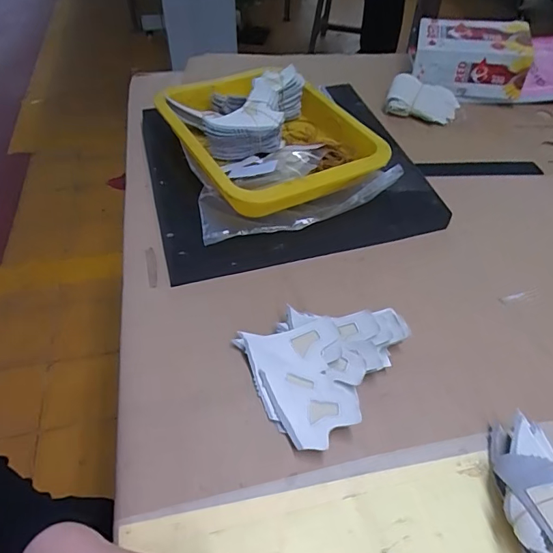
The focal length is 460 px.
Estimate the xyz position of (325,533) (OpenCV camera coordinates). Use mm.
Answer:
(33, 172, 304)

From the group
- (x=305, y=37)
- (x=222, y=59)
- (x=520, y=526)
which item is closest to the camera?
(x=520, y=526)

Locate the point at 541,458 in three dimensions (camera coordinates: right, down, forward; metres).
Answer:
(0.179, 0.123, 0.306)

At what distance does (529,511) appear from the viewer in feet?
0.928

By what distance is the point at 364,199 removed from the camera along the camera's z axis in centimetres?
48.0

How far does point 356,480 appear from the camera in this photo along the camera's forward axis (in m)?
0.329

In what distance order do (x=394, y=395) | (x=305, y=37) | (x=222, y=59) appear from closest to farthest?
(x=394, y=395), (x=222, y=59), (x=305, y=37)

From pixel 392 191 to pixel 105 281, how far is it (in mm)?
1011

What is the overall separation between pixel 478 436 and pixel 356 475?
0.102m

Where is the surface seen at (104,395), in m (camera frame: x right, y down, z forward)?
(-0.433, 0.300, 1.145)

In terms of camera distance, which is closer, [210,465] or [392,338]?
[210,465]

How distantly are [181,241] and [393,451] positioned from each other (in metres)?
0.274

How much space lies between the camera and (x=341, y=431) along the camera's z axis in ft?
1.136

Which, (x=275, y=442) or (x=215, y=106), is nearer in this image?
(x=275, y=442)

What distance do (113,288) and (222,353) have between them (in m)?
0.982

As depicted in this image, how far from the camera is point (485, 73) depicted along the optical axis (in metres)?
0.635

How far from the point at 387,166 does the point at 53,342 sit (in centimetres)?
111.9

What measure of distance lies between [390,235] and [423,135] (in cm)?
23.7

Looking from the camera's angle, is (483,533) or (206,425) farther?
(206,425)

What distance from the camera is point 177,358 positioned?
397 mm

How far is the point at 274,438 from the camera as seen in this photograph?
34.9 cm

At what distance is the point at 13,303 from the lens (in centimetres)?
130.7

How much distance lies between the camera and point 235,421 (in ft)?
1.190
